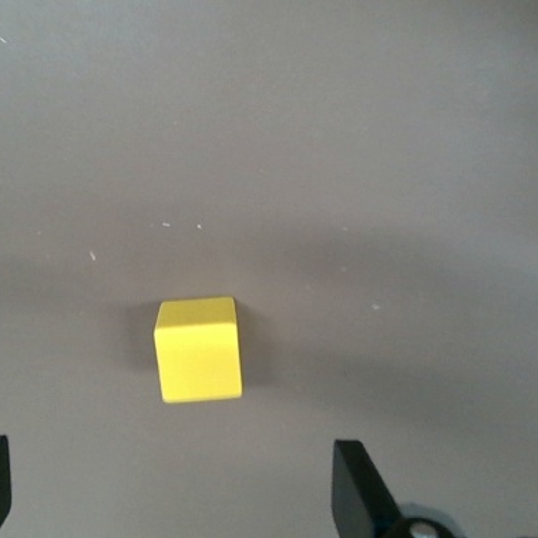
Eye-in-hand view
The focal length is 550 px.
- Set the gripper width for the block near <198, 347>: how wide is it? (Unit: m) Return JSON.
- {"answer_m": 0.051}
